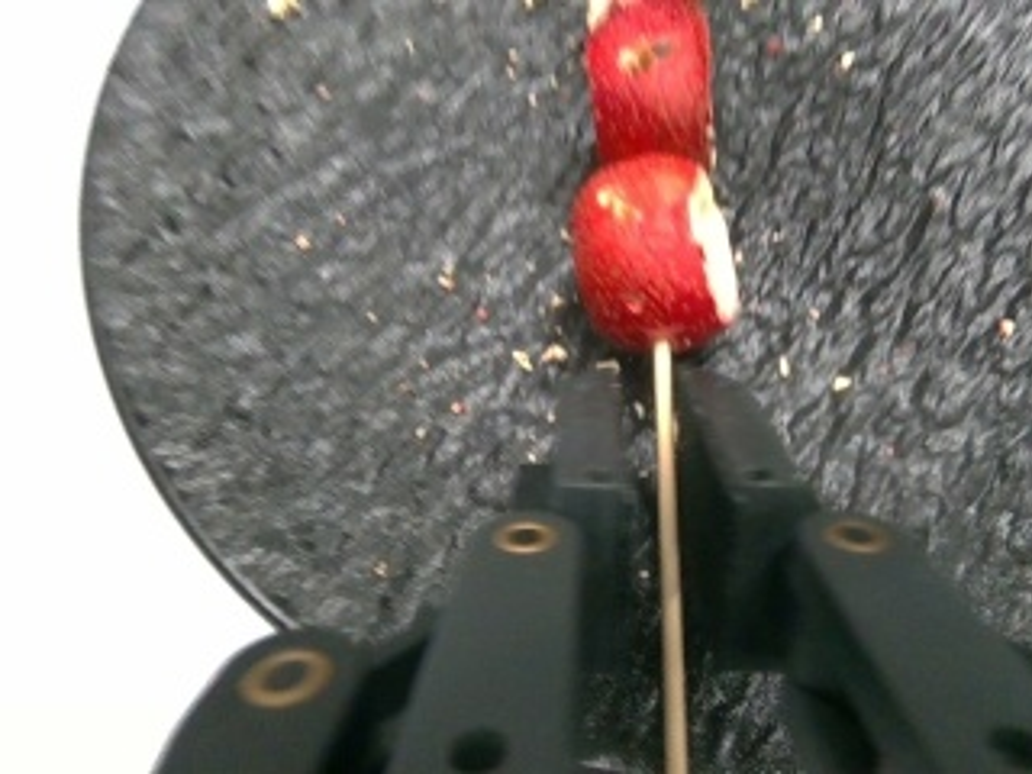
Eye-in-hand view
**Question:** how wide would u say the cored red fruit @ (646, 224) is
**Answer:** 2.1 cm.

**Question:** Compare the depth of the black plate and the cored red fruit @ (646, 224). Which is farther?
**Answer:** The black plate.

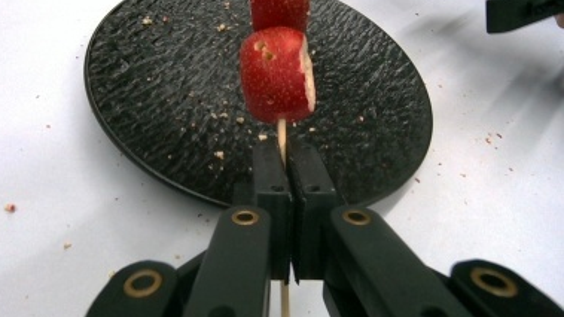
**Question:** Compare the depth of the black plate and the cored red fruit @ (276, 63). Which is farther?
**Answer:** The black plate.

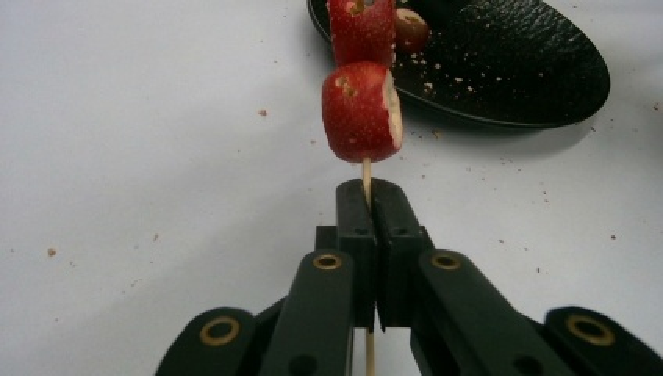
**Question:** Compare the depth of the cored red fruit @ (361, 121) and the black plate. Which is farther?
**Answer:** The black plate.

